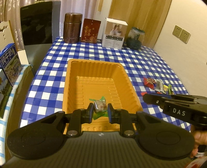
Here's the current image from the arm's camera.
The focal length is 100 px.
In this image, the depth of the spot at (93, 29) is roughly 542 millimetres.
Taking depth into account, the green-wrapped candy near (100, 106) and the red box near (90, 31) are 546 millimetres apart.
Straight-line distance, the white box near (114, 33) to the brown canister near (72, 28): 260 millimetres.
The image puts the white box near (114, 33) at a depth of 545 millimetres.
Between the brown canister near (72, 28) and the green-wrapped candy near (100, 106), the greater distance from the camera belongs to the brown canister.
